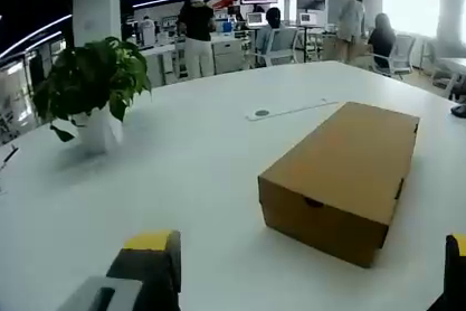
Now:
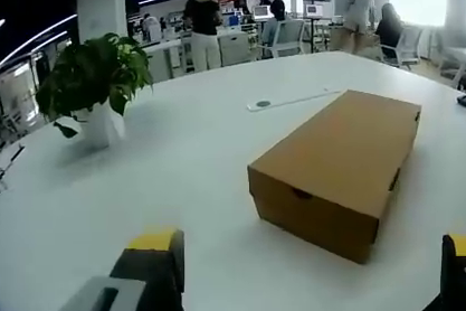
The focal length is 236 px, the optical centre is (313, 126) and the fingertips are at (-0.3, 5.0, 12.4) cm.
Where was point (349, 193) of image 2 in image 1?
[358, 202]
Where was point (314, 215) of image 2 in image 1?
[321, 222]
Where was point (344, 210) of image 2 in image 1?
[354, 218]
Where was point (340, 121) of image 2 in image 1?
[343, 132]
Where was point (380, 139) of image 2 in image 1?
[384, 150]
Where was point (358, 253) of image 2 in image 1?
[363, 258]
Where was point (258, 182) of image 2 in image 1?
[268, 192]
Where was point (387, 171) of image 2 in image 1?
[391, 181]
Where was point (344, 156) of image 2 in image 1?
[351, 166]
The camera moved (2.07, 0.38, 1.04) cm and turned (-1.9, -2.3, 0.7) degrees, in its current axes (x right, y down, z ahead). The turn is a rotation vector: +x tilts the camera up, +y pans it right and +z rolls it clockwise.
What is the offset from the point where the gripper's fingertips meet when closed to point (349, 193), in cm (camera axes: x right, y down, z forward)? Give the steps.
In image 1: (358, 202)
Lens distortion: small
With the camera's turn undone = (358, 202) rotated by (1.9, 2.3, -0.7) degrees = (368, 193)
Parallax in x = 368 − 349 = 19 px
Pixels from centre = 368 − 313 = 55 px
Depth = (focal length × move right − pixels from centre × move ahead) / parallax = (236 × 2.07 − 55 × 1.04) / 19 = (488.52 − 57.2) / 19 = 431.32 / 19 = 22.7 cm
Right of the camera ≈ 3.6 cm
Down from the camera ≈ 6.6 cm
Offset = (right, down, depth) − fingertips = (3.6, 6.6, 22.7) − (-0.3, 5.0, 12.4) = (3.9, 1.6, 10.3) cm
Would closing now pinch that exact spot? no
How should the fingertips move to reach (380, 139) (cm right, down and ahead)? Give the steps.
In image 1: (384, 150)
Lens distortion: too large to triangulate
Estimated depth ≈ 30.9 cm
Right of the camera ≈ 9.0 cm
Down from the camera ≈ 1.7 cm
Offset = (right, down, depth) − fingertips = (9.0, 1.7, 30.9) − (-0.3, 5.0, 12.4) = (9.3, -3.3, 18.5) cm
Would closing now pinch that exact spot? no
